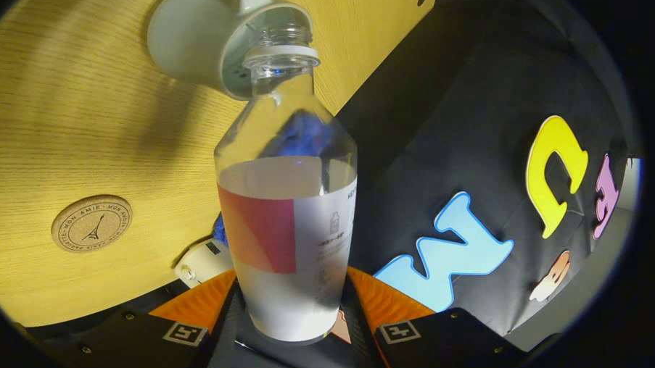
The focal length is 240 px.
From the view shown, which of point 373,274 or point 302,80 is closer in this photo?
point 302,80

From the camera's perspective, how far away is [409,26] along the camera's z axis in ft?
1.307

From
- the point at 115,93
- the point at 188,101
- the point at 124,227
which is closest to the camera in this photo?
the point at 115,93

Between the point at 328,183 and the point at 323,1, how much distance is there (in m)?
0.264

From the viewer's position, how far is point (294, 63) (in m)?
0.073

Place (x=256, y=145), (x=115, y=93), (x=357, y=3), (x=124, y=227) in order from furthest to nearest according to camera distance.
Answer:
(x=357, y=3), (x=124, y=227), (x=115, y=93), (x=256, y=145)

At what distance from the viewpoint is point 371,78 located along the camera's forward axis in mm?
464

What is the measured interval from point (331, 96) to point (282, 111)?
0.373m

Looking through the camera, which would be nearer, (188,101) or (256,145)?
(256,145)

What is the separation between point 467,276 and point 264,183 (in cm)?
61.2

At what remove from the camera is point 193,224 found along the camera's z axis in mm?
335

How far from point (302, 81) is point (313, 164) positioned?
3.6cm

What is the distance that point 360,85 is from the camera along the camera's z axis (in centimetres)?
46.6

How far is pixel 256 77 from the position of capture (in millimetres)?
75

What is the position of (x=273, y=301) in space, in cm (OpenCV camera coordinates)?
(-2.2, 6.2, 9.2)

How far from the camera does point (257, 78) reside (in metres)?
0.075

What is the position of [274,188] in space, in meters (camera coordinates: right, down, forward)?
(-0.016, 0.002, 0.069)

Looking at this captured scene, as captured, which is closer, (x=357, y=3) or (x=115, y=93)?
(x=115, y=93)

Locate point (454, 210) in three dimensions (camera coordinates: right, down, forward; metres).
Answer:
(0.283, 0.069, 0.456)

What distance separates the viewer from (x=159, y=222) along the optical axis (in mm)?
252

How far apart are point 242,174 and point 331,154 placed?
0.098 feet

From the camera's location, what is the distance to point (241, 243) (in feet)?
0.267

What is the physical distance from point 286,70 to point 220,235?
1.338ft
